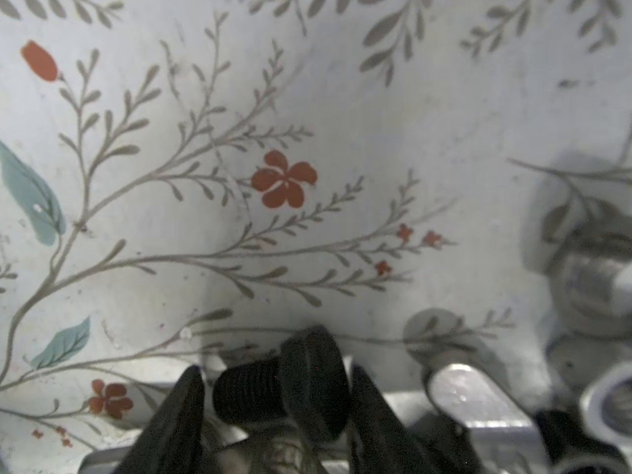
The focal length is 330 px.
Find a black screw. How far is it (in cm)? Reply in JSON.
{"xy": [297, 384], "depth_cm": 7.6}
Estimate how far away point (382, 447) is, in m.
0.07
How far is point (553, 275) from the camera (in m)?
0.08
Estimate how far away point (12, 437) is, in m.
0.12
